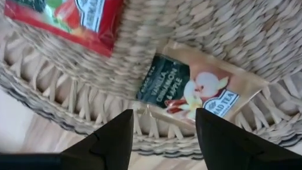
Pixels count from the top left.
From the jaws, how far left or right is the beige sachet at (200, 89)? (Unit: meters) 0.026 to the right
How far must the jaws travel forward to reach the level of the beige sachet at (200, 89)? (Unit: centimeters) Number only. 2.7
